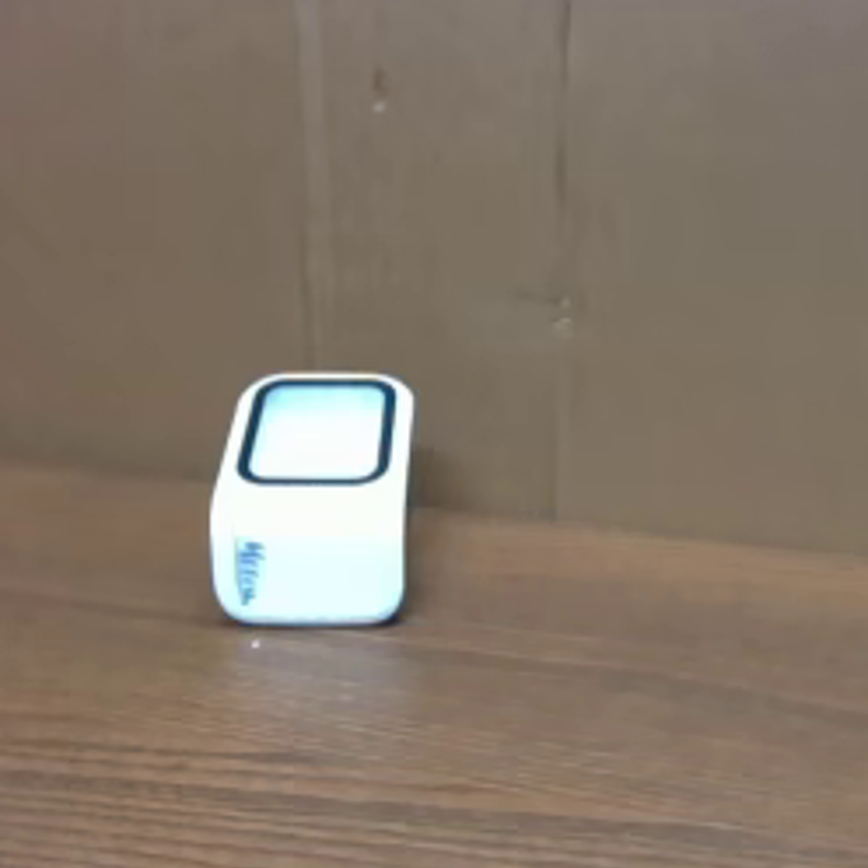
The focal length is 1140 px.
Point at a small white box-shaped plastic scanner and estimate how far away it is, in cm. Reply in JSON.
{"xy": [313, 488], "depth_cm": 52.4}
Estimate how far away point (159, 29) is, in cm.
61.3
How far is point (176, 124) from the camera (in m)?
0.63
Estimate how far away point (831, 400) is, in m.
0.59
